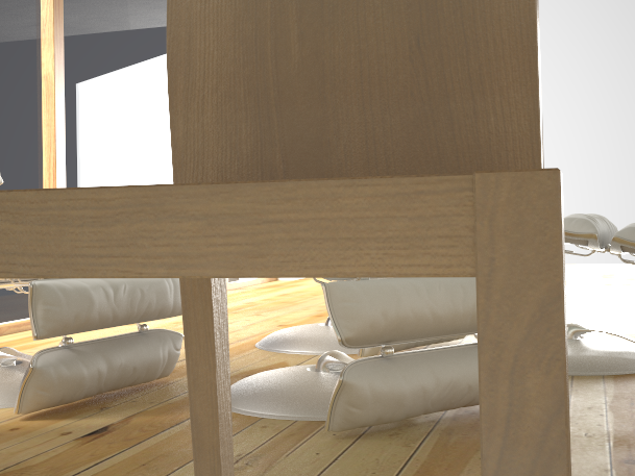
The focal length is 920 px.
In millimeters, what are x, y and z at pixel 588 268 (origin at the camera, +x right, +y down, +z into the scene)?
(2192, 242, 7564)

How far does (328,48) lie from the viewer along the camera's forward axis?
33.6 inches

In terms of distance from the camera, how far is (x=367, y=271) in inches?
18.0

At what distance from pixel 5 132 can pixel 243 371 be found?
1686mm

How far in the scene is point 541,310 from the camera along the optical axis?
433 millimetres

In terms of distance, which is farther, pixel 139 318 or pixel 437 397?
pixel 139 318

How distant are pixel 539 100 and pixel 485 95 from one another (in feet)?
0.15

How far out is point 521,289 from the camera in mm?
435

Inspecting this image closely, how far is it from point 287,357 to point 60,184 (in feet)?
5.44

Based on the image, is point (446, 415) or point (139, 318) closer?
point (446, 415)

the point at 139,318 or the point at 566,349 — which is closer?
the point at 566,349

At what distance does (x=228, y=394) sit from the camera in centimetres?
96

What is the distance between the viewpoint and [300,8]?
2.83 feet

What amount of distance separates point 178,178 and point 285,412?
1.16 metres

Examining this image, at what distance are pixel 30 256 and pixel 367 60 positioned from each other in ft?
1.41

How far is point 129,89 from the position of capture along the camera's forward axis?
15.4 ft

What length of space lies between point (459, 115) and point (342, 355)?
1421 mm

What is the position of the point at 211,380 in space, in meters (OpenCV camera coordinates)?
(-0.11, 0.14, 0.93)

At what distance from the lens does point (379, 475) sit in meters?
1.53

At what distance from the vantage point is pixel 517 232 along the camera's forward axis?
435mm

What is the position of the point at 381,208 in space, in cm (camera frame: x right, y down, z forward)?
(3, -1, 45)

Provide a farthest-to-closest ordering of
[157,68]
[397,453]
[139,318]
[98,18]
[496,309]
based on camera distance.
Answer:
1. [157,68]
2. [98,18]
3. [139,318]
4. [397,453]
5. [496,309]

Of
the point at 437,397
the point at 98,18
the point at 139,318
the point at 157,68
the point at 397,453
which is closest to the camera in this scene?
the point at 397,453
